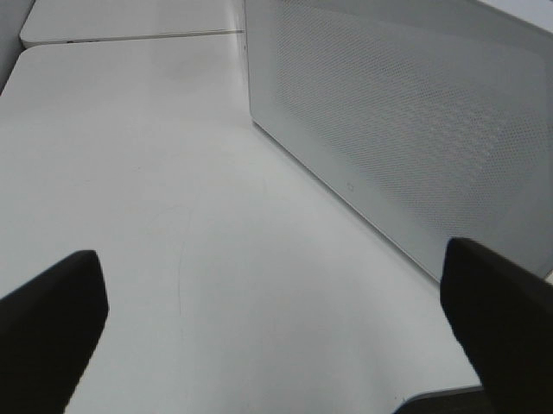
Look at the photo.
- In terms of depth, which comes first from the camera: the point at column 187, row 323 or the point at column 500, row 379?
- the point at column 500, row 379
- How far is the point at column 85, row 94 from where the picture was taken (cm)? No need to be exact.
- 59 centimetres
- Range to the point at column 359, row 103 (cm)? No need to be exact.
- 36 centimetres
